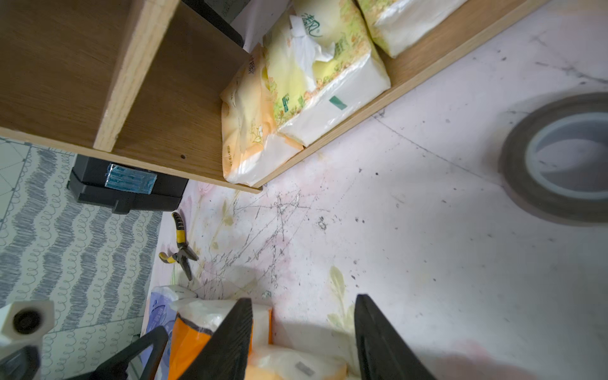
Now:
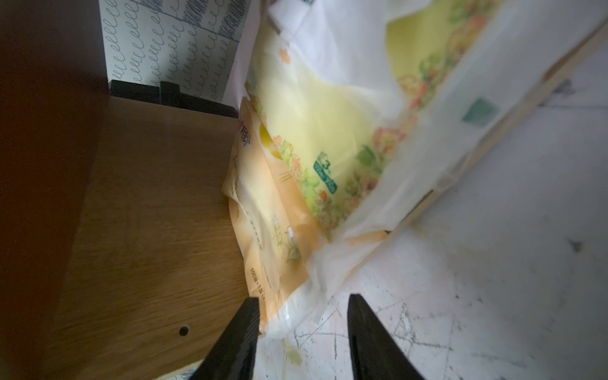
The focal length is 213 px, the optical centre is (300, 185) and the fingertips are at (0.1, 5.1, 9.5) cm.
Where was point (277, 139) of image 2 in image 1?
[271, 78]
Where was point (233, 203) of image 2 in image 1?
[226, 106]
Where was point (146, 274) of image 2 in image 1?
[167, 119]
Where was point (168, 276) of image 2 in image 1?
[178, 127]
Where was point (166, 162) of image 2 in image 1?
[185, 56]
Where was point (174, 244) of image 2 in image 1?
[183, 111]
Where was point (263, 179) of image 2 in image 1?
[255, 97]
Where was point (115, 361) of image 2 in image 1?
[148, 149]
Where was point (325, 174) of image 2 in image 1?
[285, 103]
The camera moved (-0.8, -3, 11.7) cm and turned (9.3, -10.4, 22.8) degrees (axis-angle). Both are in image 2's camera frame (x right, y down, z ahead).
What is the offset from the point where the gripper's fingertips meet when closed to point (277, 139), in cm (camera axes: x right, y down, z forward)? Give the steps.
In image 1: (271, 78)
Lens distortion: small
With the camera's turn undone = (271, 78) rotated by (-9.3, 10.4, -22.8) degrees = (280, 130)
Parallax in y = 130 - 139 = -9 px, too small to triangulate
Estimated depth ≈ 10.5 cm
Right of the camera = (x - centre x) · depth / focal length = (277 - 300) · 10.5 / 213 = -1.1 cm
Down from the camera = (y - centre y) · depth / focal length = (139 - 185) · 10.5 / 213 = -2.3 cm
Offset = (right, down, depth) - fingertips = (-1.1, -2.3, 10.5) - (0.1, 5.1, 9.5) = (-1.2, -7.4, 1.0) cm
Is that point where the fingertips would close? no
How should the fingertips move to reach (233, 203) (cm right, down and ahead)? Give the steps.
In image 1: (226, 106)
Lens distortion: small, but non-square pixels can throw off triangulation
Estimated depth ≈ 18.3 cm
Right of the camera ≈ -5.8 cm
Down from the camera ≈ 1.4 cm
Offset = (right, down, depth) - fingertips = (-5.8, 1.4, 18.3) - (0.1, 5.1, 9.5) = (-5.9, -3.7, 8.8) cm
Is that point where the fingertips would close? no
